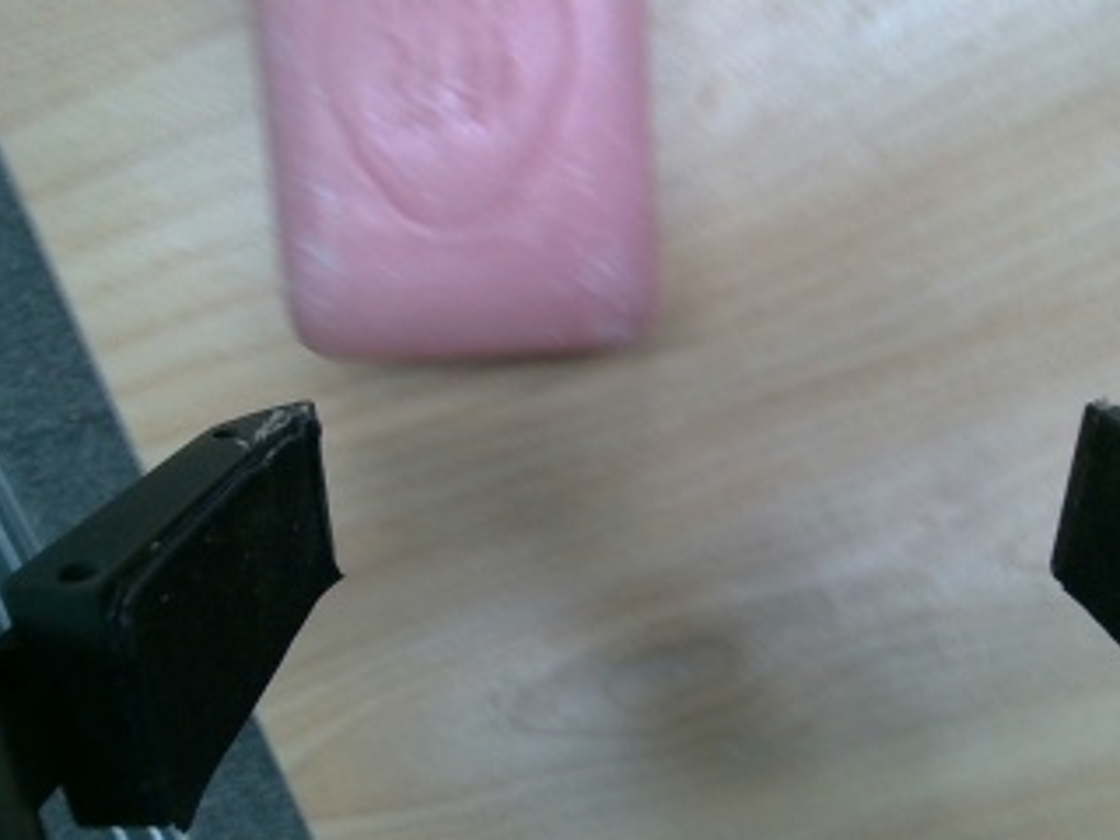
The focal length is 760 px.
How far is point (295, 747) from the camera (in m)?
0.15
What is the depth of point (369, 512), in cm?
14.1
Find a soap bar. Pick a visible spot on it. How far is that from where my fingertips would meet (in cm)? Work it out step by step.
Where the fingertips would meet: pixel (677, 470), depth ≈ 11.4 cm
Soap bar: pixel (467, 166), depth ≈ 10.1 cm
Forward = object depth - fingertip depth = 10.1 - 11.4 = -1.3 cm
Right of the fingertips ≈ -2.9 cm
Down from the fingertips ≈ -4.1 cm
Total distance = √(forward² + right² + down²) = √((-1.3)² + (-2.9)² + (-4.1)²) = 5.2 cm
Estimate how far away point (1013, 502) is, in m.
0.14
